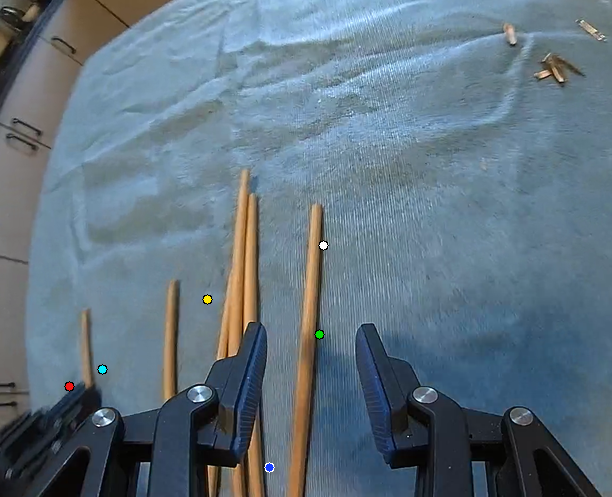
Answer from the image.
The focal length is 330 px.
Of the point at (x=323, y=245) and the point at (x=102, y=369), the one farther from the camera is the point at (x=102, y=369).
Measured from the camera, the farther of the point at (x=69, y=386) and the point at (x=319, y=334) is the point at (x=69, y=386).
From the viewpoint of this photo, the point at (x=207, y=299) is 187 millimeters away.
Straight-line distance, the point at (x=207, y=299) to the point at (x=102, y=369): 125 millimeters.
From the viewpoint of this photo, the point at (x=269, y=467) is 153 millimeters away.
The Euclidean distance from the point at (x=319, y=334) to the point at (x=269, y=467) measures 84 millimeters.
